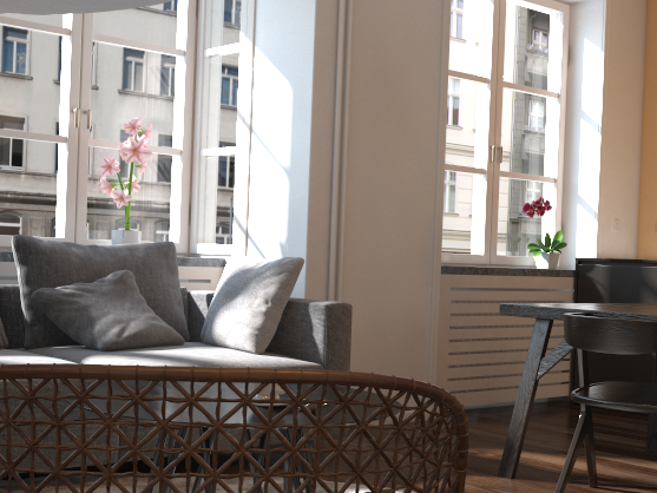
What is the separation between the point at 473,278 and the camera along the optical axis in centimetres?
573

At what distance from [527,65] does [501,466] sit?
50623 millimetres

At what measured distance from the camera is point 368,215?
17.0 ft

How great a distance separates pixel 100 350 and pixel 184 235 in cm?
163

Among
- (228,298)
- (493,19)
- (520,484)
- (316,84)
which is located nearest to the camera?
(520,484)

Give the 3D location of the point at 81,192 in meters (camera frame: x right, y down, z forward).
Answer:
(-1.23, -0.27, 5.14)

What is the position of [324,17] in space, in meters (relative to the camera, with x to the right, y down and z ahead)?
(-0.02, -1.09, 4.96)

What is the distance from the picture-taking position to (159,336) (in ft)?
13.8

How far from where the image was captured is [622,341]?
3471 mm

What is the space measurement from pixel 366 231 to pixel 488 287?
0.99 meters

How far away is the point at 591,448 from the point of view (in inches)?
156

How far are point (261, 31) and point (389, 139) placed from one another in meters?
0.84

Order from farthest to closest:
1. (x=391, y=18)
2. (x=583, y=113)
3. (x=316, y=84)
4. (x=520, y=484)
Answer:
(x=583, y=113), (x=391, y=18), (x=316, y=84), (x=520, y=484)

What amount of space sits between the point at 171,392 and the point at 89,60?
9.58 ft

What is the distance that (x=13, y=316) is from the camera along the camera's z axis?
4.29 meters

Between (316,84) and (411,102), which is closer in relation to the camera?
(316,84)

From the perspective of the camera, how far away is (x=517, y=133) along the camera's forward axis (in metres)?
52.4

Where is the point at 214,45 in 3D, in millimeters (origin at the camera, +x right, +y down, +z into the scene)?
(-3548, -6215, 32183)

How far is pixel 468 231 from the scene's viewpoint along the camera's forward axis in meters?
51.0

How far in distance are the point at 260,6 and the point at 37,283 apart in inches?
73.8

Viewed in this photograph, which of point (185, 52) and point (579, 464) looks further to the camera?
point (185, 52)

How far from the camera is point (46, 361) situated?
3.61 m
